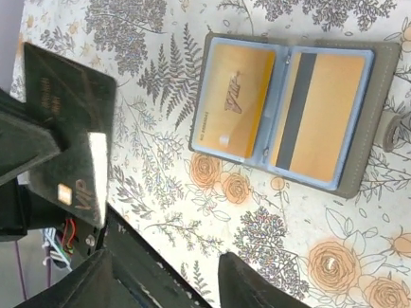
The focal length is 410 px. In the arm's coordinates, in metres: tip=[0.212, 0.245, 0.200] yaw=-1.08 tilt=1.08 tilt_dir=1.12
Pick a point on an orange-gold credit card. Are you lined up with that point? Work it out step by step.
Orange-gold credit card: pixel (238, 97)
Where the gripper would land, going straight down: (378, 218)
Gap right in the picture ≈ -0.105 m
Gap up in the picture ≈ 0.094 m
Picture right, in the arm's axes = (cos(yaw), sin(yaw)) = (cos(-1.08), sin(-1.08)) = (0.471, -0.882)
Picture up, in the arm's axes = (-sin(yaw), cos(yaw)) = (0.882, 0.471)
Move = gap right × picture right + gap up × picture up = -0.105 × (0.471, -0.882) + 0.094 × (0.882, 0.471) = (0.033, 0.137) m
New position = tip + move = (0.212, 0.245) + (0.033, 0.137) = (0.245, 0.382) m
Length of the move = √(0.033² + 0.137²) = 0.141 m
Lined up (within 0.02 m)? 0.141 ≥ 0.02, so no
